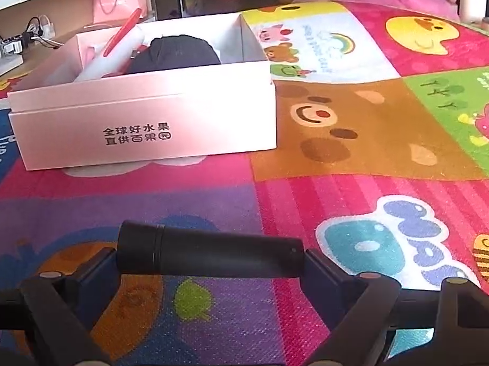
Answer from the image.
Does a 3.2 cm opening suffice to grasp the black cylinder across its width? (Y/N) Y
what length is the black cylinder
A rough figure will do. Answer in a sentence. It comes to about 6 cm.
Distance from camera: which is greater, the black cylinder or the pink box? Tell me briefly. The pink box.
